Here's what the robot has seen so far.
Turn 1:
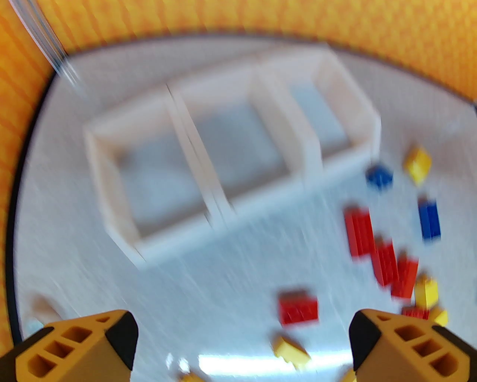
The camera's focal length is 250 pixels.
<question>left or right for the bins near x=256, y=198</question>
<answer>right</answer>
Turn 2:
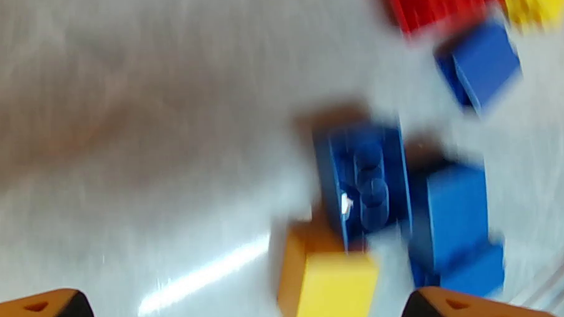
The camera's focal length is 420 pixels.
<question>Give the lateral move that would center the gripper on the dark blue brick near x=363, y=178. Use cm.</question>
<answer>5.7 right</answer>
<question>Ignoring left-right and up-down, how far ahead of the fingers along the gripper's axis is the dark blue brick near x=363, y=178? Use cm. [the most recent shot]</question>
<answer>6.2</answer>
